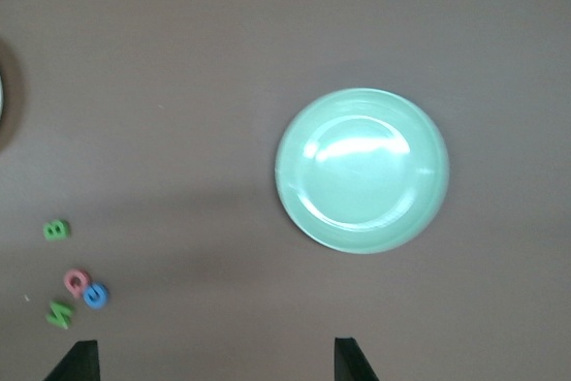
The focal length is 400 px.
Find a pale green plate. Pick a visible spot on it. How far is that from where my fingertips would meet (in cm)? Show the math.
Where the fingertips would meet: pixel (216, 345), depth: about 16.4 cm
Pale green plate: pixel (362, 166), depth: about 49.5 cm
Forward = object depth - fingertip depth = 49.5 - 16.4 = 33.1 cm
Right of the fingertips: about 15.9 cm
Down from the fingertips: about -10.1 cm
Straight-line distance = sqrt(forward^2 + right^2 + down^2) = sqrt(33.1^2 + 15.9^2 + (-10.1)^2) = 38.1 cm
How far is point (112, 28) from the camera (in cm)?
52.2
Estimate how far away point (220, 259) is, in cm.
53.3
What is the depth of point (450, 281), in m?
0.499
